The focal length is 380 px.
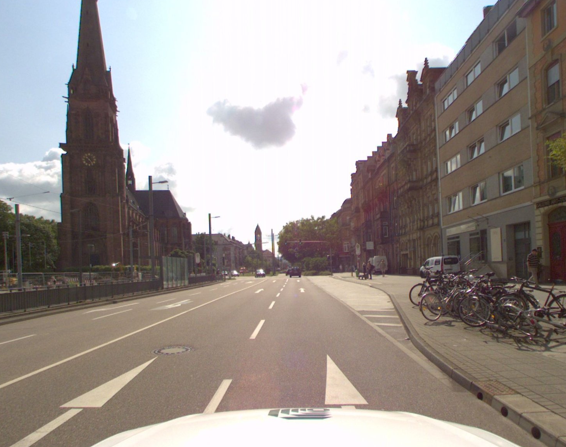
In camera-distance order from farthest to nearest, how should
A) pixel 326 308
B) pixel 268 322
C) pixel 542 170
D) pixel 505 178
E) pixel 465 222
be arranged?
pixel 465 222, pixel 505 178, pixel 542 170, pixel 326 308, pixel 268 322

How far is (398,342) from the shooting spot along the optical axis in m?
7.17

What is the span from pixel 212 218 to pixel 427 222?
2652 cm

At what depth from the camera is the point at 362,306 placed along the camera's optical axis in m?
13.5

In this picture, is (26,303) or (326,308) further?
(26,303)

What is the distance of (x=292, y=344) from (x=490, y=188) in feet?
78.9

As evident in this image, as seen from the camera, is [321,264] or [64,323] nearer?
[64,323]

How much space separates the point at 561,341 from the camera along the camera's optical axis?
6.16m

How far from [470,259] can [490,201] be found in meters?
5.26

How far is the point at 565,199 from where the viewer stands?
726 inches

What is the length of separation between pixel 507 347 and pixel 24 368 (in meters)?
7.75

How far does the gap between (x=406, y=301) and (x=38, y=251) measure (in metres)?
83.7

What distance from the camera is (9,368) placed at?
5.91 metres

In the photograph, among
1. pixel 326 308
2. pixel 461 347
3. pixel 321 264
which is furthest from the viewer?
pixel 321 264

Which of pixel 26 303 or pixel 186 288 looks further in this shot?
pixel 186 288

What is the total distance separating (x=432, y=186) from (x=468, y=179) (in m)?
7.71

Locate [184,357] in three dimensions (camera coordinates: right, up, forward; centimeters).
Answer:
(-169, -228, 632)

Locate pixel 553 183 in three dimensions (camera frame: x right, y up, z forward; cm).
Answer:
(1407, 199, 1943)

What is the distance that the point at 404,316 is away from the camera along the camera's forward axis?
967 centimetres

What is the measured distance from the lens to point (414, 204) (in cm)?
4088

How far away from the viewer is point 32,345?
26.9 feet

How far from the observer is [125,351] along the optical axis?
6820 millimetres

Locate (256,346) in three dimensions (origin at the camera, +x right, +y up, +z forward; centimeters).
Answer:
(-50, -237, 708)
